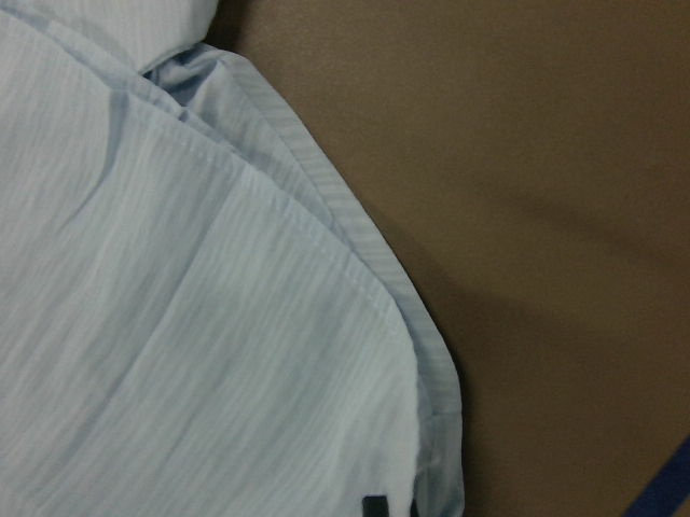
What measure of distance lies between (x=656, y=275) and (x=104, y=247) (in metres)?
0.195

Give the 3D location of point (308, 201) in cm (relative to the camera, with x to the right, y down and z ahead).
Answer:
(-1.3, -2.0, 17.8)

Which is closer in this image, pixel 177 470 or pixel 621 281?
pixel 621 281

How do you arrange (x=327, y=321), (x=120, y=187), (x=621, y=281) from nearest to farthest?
1. (x=621, y=281)
2. (x=327, y=321)
3. (x=120, y=187)

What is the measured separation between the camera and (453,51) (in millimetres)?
167

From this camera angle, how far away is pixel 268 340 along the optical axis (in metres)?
0.178

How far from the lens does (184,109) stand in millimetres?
184

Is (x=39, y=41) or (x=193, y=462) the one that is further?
(x=39, y=41)

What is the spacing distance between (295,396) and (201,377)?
0.123ft

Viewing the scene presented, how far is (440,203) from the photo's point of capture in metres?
0.166

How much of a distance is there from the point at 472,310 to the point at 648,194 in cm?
6.3

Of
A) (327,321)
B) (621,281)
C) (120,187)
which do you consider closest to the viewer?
(621,281)

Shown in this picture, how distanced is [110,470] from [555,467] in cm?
16.0

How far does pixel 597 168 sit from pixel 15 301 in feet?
0.746

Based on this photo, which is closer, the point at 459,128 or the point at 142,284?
the point at 459,128

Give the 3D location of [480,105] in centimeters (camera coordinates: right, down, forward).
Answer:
(4.4, -5.0, 16.4)

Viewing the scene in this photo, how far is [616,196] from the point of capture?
0.153 metres

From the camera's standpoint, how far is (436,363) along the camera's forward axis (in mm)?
162

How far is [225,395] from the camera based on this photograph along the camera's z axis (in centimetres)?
18.1

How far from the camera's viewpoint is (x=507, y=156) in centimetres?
16.2

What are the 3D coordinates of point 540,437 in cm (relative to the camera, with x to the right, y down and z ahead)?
(6.0, 5.6, 15.5)

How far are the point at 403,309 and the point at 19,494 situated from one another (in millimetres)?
172

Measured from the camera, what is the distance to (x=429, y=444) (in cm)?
15.7
